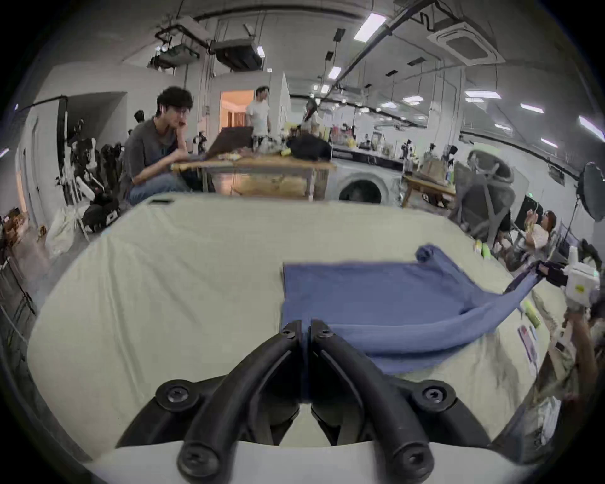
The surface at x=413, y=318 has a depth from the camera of 334 mm.
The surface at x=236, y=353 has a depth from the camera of 248 mm.
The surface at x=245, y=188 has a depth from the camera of 1402 mm.
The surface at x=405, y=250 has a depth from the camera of 578 mm.
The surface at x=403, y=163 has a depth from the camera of 1136 mm.
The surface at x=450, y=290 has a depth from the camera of 399 mm.
